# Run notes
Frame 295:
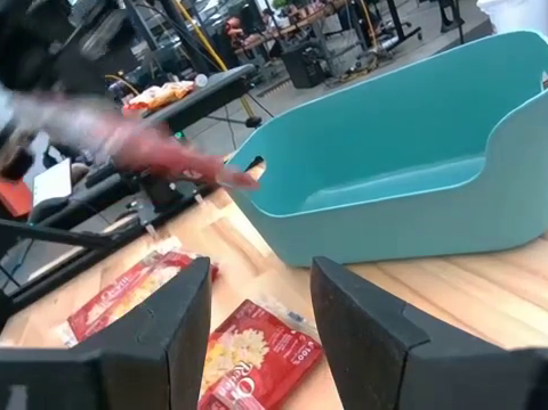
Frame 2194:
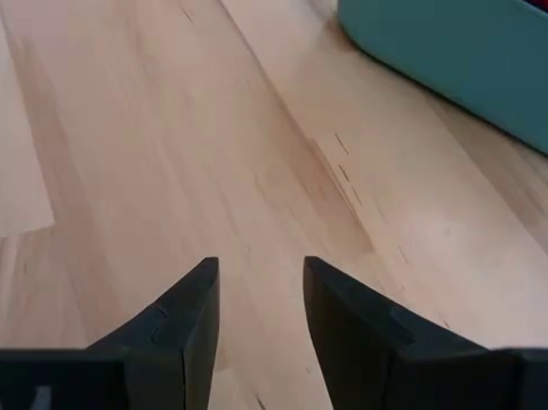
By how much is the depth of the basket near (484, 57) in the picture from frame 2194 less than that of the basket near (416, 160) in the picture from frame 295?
0.182 metres.
